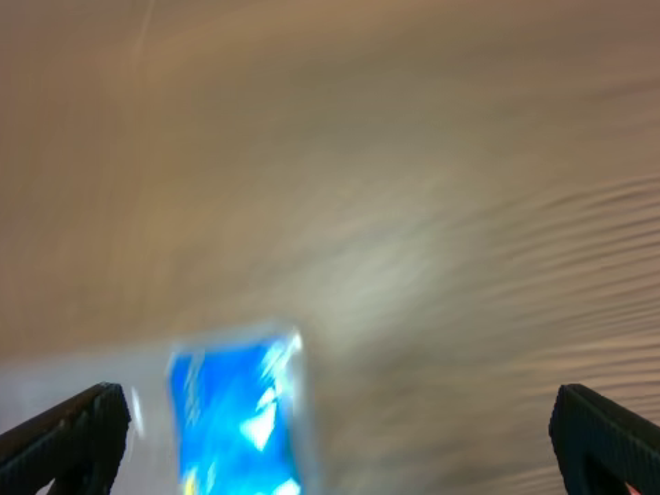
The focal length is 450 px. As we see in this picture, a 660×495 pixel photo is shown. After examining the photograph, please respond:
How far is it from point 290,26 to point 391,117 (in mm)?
136

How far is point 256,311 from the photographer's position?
372 mm

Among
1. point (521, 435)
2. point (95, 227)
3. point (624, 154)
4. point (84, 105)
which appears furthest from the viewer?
point (84, 105)

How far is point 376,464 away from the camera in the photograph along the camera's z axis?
339mm

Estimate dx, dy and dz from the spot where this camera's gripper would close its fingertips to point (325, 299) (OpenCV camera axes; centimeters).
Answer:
(-0.4, 0.8, 27.4)

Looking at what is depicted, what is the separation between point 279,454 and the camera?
1.022 feet

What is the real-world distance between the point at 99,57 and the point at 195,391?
34.2 cm

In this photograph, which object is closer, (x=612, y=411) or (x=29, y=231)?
(x=612, y=411)

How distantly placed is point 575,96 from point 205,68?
0.34 meters

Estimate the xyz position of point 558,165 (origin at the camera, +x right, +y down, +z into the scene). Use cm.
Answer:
(19.2, -6.9, 37.1)

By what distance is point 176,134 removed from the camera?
1.359 feet

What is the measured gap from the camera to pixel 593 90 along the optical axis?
1.252 ft

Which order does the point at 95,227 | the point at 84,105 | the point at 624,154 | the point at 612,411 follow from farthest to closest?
the point at 84,105 → the point at 95,227 → the point at 624,154 → the point at 612,411

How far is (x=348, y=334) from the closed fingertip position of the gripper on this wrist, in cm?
26.9

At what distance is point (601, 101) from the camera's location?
0.38 metres

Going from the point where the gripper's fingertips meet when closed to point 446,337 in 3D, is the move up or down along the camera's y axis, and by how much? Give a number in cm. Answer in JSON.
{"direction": "down", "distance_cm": 3.7}

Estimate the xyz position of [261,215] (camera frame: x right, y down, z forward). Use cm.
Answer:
(-5.9, -2.8, 38.9)

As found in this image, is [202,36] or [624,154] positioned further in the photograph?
[202,36]

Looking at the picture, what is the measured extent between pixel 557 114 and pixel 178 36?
14.24 inches

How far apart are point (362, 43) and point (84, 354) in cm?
37.1

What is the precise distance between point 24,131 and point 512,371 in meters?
0.49

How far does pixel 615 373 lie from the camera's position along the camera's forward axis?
0.34 meters

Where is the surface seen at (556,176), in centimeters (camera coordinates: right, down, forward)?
(18.9, -5.9, 37.0)

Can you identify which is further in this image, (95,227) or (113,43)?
(113,43)

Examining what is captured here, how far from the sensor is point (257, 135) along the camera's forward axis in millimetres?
405

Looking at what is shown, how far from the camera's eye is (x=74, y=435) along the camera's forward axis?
7.8 centimetres

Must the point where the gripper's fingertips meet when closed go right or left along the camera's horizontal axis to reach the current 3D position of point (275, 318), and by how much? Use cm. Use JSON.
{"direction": "left", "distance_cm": 4.5}
